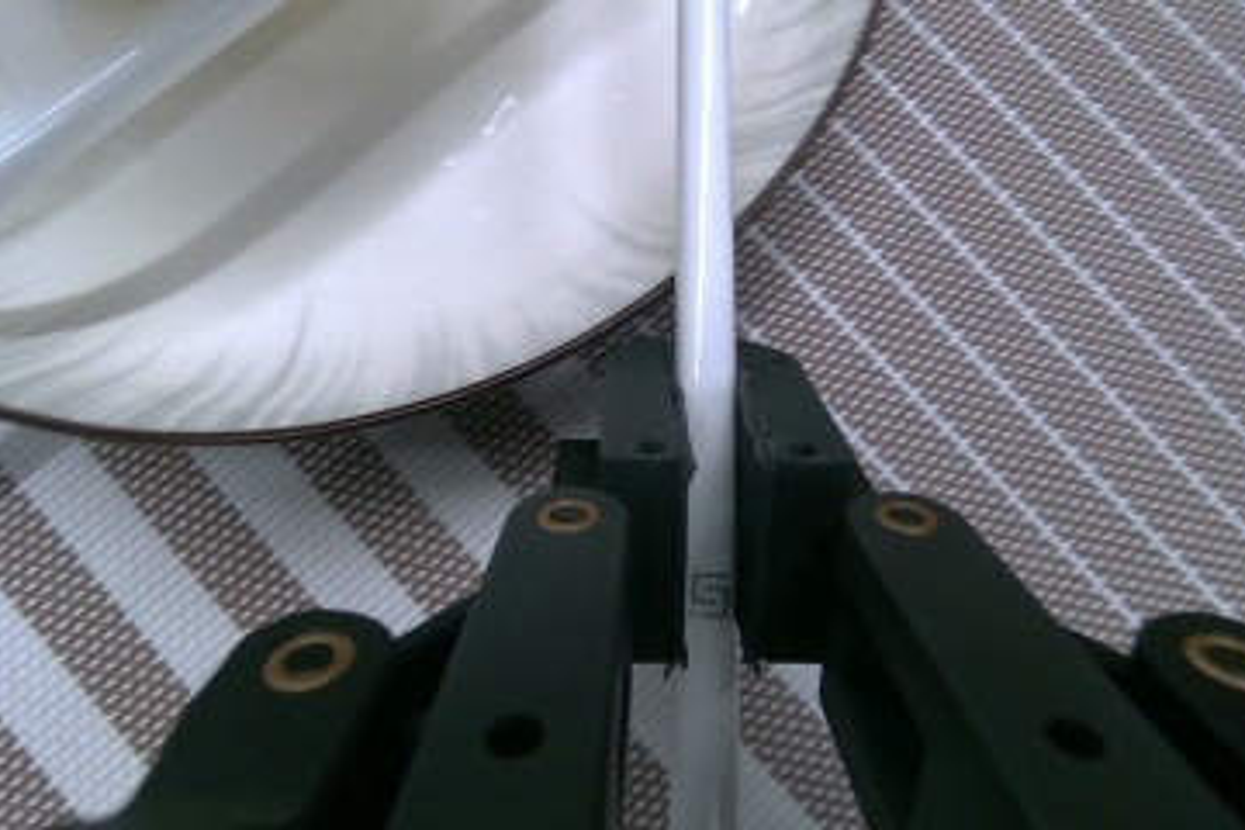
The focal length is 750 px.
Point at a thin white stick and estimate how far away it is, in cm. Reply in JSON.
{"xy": [53, 126], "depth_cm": 12.0}
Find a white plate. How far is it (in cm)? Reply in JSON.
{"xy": [368, 216], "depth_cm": 12.1}
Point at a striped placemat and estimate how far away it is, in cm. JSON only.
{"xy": [1059, 243], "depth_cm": 13.2}
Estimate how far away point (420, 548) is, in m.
0.12
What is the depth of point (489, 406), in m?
0.12
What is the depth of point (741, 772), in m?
0.12
